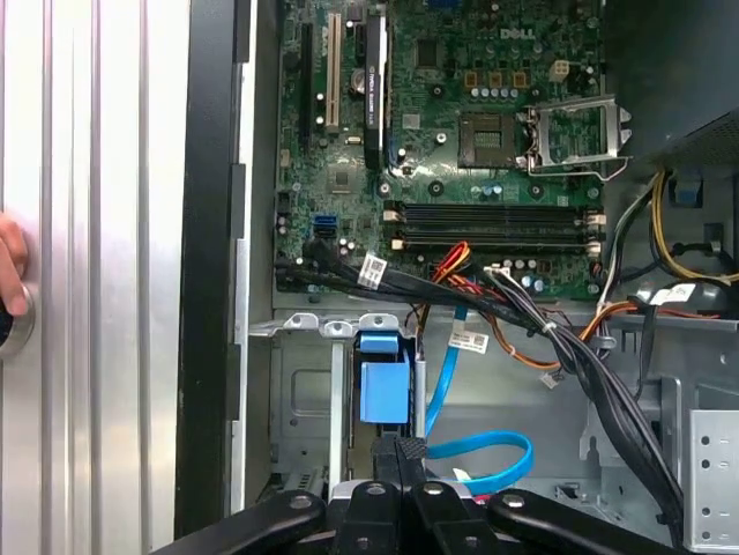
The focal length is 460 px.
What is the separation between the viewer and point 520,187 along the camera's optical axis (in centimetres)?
34.4

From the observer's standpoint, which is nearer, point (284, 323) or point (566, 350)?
point (284, 323)

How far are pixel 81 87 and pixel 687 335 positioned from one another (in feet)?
1.52

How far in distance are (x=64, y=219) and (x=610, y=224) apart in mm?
432

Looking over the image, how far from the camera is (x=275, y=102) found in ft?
1.12

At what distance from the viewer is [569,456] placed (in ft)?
1.16

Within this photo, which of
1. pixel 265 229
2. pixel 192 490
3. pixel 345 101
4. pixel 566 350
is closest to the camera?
pixel 192 490

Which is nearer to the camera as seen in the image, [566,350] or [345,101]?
[566,350]

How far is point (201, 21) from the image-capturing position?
0.623ft

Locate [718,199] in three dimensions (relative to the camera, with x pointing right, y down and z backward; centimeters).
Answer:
(27.3, -6.4, -35.1)

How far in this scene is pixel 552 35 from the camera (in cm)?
34.8

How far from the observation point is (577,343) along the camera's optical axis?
10.80 inches

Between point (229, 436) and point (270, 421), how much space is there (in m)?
0.17

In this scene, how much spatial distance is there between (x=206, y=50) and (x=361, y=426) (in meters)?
0.17

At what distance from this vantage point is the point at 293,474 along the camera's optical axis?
348mm

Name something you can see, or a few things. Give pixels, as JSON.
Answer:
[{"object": "light blue cable", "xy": [491, 438]}]

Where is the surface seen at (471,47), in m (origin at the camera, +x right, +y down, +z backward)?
(0.081, -0.180, -0.349)

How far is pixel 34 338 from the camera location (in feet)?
1.19
